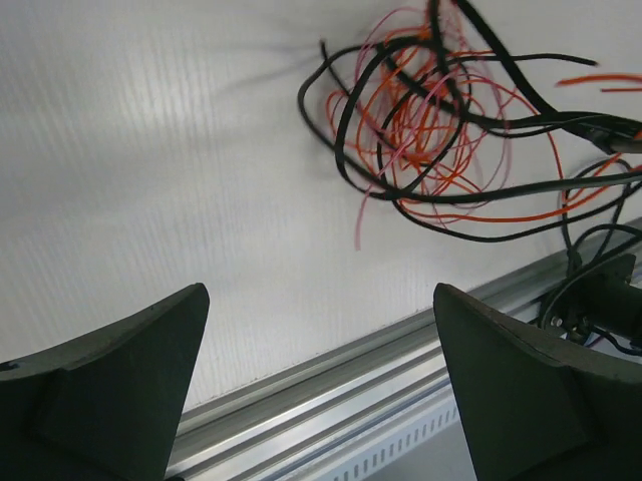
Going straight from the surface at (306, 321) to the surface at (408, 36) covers 207 mm.
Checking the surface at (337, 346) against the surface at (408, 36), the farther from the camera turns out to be the surface at (337, 346).
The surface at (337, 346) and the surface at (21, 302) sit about 208 mm from each other.
